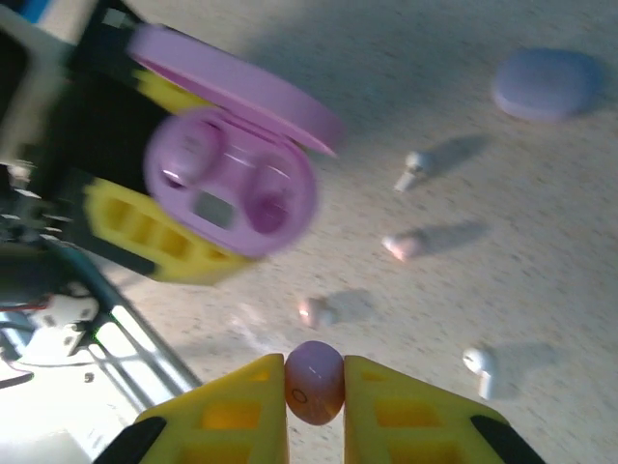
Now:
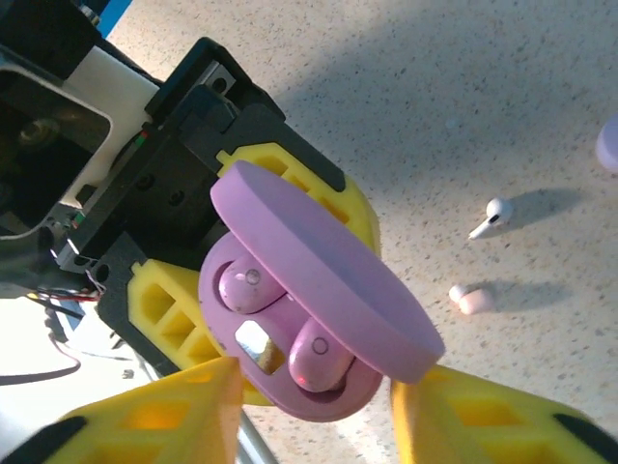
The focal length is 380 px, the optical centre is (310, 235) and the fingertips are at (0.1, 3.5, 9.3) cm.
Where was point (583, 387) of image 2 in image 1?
[508, 308]
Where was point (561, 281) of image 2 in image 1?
[479, 218]
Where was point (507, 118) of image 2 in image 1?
[417, 78]
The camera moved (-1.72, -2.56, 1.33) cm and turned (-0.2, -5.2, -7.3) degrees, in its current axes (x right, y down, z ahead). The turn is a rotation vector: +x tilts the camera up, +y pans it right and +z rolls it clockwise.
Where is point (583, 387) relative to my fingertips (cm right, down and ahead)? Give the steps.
Match in image 1: (508, 308)
Lens distortion: small
Without the rotation = (508, 308) rotated by (0.2, 5.2, 7.3) degrees = (542, 339)
Shift in y = 339 - 387 = -48 px
Pixels from centre = 339 - 235 = 104 px
Depth = (focal length · move down - pixels from centre · move ahead) / shift = (380 · (-2.56) - 104 · 1.33) / (-48) = (-972.8 - 138.32) / (-48) = -1111.12 / (-48) = 23.1 cm
Right of the camera ≈ 16.9 cm
Down from the camera ≈ 9.3 cm
Offset = (right, down, depth) - fingertips = (16.9, 9.3, 23.1) - (0.1, 3.5, 9.3) = (16.8, 5.8, 13.8) cm
Would closing now pinch that exact spot? no
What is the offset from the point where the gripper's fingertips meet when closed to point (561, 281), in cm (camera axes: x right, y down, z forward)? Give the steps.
Match in image 1: (479, 218)
Lens distortion: small
Without the rotation = (479, 218) rotated by (0.2, 5.2, 7.3) degrees = (523, 241)
Shift in y = 241 - 281 = -40 px
Pixels from centre = 241 - 235 = 6 px
Depth = (focal length · move down - pixels from centre · move ahead) / shift = (380 · (-2.56) - 6 · 1.33) / (-40) = (-972.8 - 7.98) / (-40) = -980.78 / (-40) = 24.5 cm
Right of the camera ≈ 16.4 cm
Down from the camera ≈ 3.0 cm
Offset = (right, down, depth) - fingertips = (16.4, 3.0, 24.5) - (0.1, 3.5, 9.3) = (16.3, -0.5, 15.2) cm
Would closing now pinch that exact spot? no
